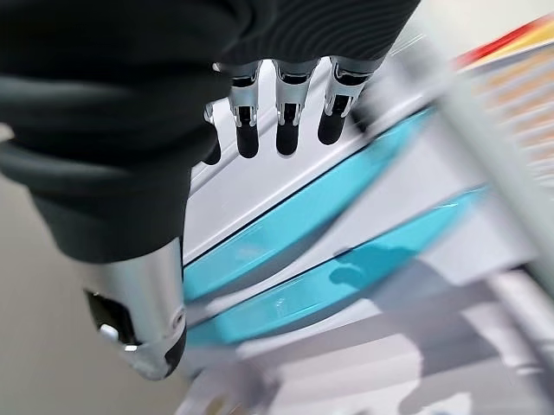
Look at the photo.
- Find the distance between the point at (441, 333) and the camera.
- Depth: 29.9 cm.
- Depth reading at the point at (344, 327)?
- The camera is 31.3 cm from the point at (344, 327).
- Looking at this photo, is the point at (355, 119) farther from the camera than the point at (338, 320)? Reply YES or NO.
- NO
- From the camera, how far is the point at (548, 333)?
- I'd estimate 24.4 cm.
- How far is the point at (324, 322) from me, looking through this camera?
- Looks like 30.4 cm.
